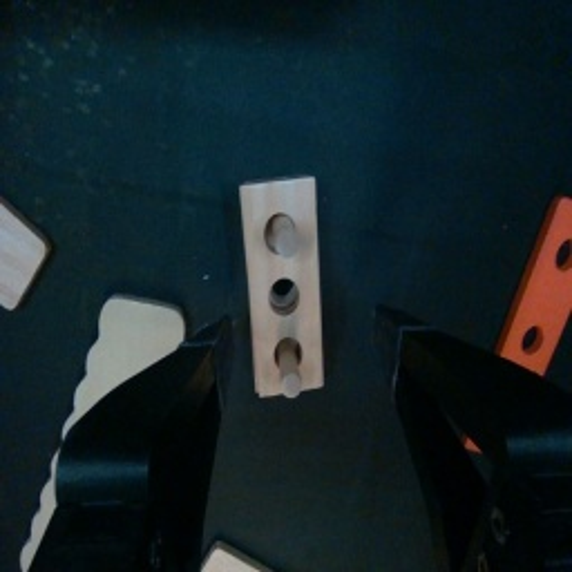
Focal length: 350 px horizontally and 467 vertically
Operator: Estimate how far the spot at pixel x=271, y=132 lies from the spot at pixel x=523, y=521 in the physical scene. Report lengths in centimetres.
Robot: 12.3 cm
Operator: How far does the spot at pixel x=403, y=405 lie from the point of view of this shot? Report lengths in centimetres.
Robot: 12.1 cm
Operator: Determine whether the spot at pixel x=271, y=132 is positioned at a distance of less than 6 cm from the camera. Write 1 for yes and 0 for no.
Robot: 0
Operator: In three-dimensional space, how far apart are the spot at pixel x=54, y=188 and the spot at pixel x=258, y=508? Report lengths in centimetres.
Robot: 15.1 cm
